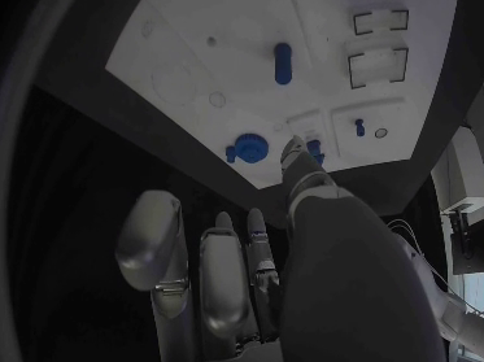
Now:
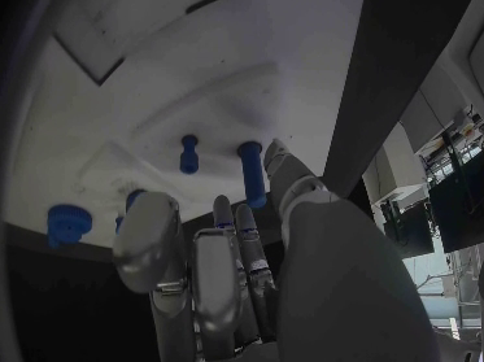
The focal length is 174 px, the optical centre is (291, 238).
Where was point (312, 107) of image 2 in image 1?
[412, 117]
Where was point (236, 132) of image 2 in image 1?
[378, 123]
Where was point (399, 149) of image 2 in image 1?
[469, 157]
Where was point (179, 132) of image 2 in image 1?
[356, 116]
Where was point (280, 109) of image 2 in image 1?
[399, 116]
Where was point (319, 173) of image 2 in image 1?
[408, 157]
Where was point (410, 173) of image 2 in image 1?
[480, 184]
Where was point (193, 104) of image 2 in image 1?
[368, 106]
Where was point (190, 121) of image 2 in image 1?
[363, 112]
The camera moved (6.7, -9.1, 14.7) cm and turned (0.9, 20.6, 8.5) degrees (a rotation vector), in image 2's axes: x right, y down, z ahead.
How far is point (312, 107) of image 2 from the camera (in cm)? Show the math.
Same point in image 1: (412, 117)
Lens distortion: too large to triangulate
Depth ≈ 12.4 cm
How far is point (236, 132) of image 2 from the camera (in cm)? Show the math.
Same point in image 1: (378, 123)
Lens distortion: too large to triangulate
Depth ≈ 12.0 cm
